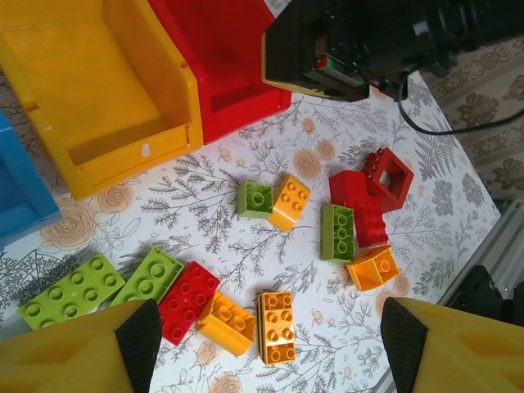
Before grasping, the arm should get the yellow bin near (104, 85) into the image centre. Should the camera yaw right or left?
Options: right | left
left
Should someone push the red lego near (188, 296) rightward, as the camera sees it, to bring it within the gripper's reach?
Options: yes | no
yes
